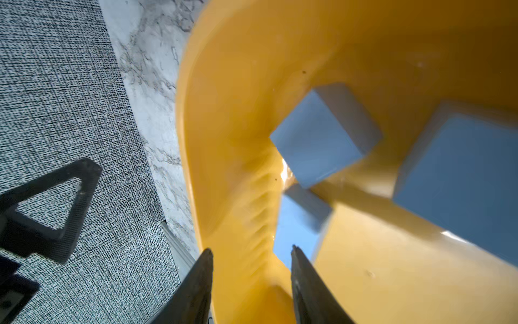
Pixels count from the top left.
Left/right offset of the yellow tray seen at 412,53 with respect to the end effector? No need to be exact.
The side offset from the fingertips to the yellow tray seen at 412,53 works out to 0.06 m to the right.
sideways offset the blue block seen at 304,212 vs gripper
No need to be exact.
The horizontal offset in the image from the tool tip to the blue block seen at 304,212 is 0.03 m to the right.
In the camera on the hand, the yellow tray seen at 412,53 is how much up or down from the gripper center line? No need to be exact.
In the gripper frame, the vertical correction needed to align with the yellow tray seen at 412,53 is 0.09 m up.
Range to the blue block seen at 304,212? No need to be exact.
The blue block seen at 304,212 sits 0.10 m from the camera.
